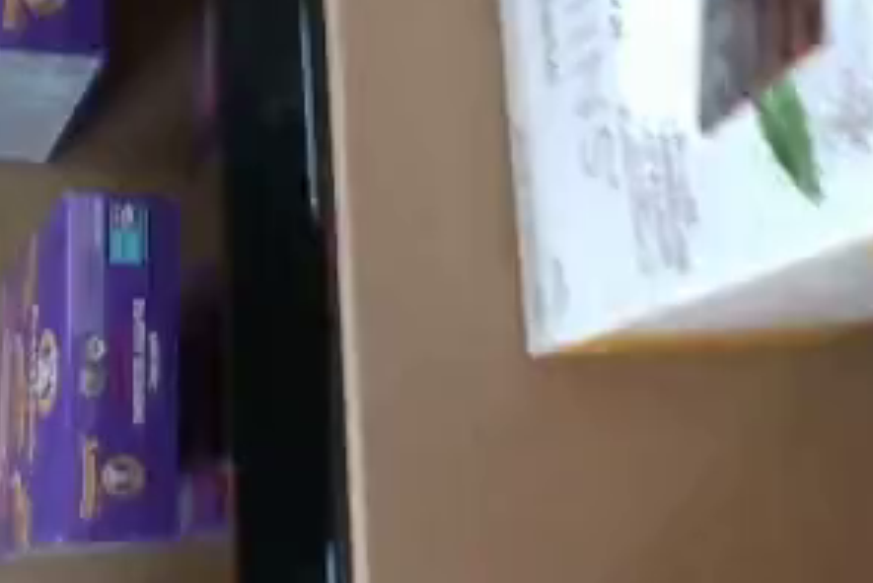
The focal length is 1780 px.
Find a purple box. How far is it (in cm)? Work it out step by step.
Pixel: (84, 371)
Opposite edges: (84, 542), (93, 190)
Size in pixels = √((93 − 84)² + (542 − 190)²) = 352 px
Physical size ≈ 14.0 cm
Depth = focal length × physical size ÷ size in pixels = 1780 × 14.0 ÷ 352 = 70.8 cm
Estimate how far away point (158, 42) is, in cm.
96.4
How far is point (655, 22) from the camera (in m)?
0.25
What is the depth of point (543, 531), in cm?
28.9
